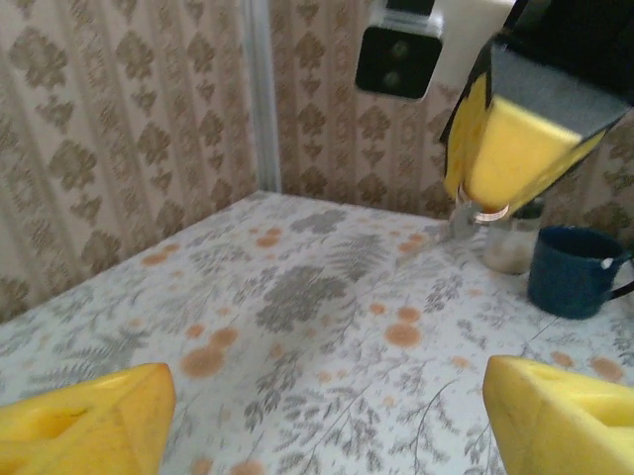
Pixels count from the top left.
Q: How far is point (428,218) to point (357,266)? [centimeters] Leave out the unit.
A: 22.9
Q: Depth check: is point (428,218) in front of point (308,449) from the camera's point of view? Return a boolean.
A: False
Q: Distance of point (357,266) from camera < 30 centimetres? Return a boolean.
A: False
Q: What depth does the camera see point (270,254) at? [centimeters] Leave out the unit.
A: 61.8
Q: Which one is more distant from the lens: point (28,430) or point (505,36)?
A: point (505,36)
